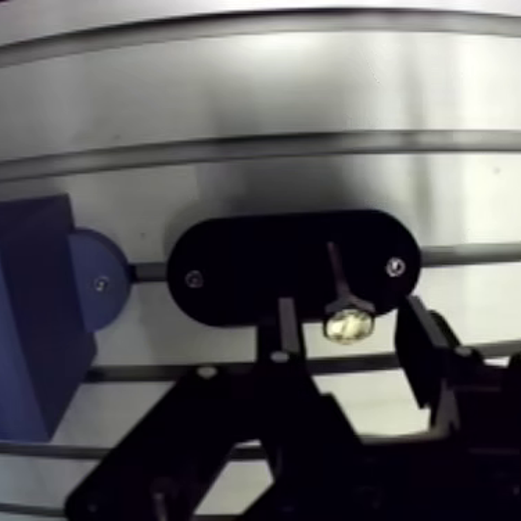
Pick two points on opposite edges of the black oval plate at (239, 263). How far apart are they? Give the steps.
Physical size: about 10.5 cm
Edge pixels: (166, 276), (422, 260)
Size in the image = sqrt((422 - 166)^2 + (276 - 260)^2) = 256 px
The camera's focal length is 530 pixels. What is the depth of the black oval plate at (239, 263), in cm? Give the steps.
Depth = focal length * physical size / size in the image = 530 * 10.5 / 256 = 21.7 cm
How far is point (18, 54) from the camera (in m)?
0.198
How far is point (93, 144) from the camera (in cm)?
20.5
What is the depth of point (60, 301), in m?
0.196
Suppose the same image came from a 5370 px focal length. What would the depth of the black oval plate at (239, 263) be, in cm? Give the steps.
Depth = focal length * physical size / size in the image = 5370 * 10.5 / 256 = 220.3 cm
